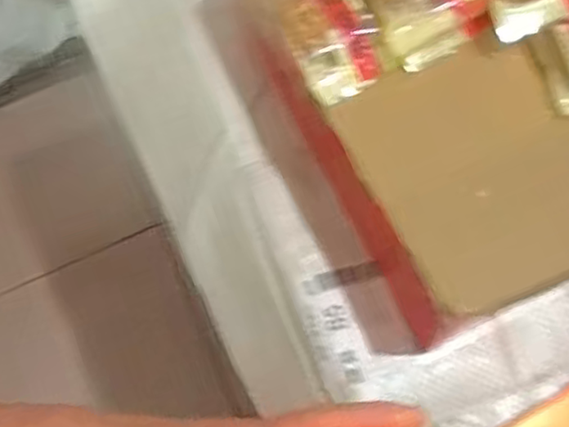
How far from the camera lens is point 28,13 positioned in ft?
3.67

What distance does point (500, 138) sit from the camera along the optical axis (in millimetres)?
499

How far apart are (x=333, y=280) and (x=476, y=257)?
104 millimetres

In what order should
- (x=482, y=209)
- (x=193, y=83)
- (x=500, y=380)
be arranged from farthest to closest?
1. (x=193, y=83)
2. (x=482, y=209)
3. (x=500, y=380)

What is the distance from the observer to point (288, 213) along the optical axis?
48.4 centimetres

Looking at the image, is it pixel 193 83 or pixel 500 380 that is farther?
pixel 193 83

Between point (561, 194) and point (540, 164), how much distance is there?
0.088 feet

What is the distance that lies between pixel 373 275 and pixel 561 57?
0.753 ft

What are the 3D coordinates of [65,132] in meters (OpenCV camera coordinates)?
(-0.438, -0.164, 1.317)

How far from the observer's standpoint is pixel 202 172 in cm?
52.0

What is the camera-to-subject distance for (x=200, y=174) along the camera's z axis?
0.52 meters

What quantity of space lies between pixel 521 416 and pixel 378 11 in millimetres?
314

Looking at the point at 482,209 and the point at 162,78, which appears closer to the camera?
the point at 482,209

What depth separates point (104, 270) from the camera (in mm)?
1204

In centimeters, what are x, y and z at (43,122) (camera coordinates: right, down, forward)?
(-48.7, -18.6, 132.9)

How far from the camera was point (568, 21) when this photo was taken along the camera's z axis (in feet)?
1.66

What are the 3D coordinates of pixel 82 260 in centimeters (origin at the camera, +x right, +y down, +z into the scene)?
(-36.8, 8.5, 120.8)

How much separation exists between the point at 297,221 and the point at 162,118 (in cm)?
15.5

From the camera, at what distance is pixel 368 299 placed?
0.46 meters

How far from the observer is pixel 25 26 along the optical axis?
113.1 cm

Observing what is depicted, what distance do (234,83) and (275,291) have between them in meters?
0.18

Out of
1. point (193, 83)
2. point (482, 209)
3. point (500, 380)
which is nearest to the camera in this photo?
point (500, 380)
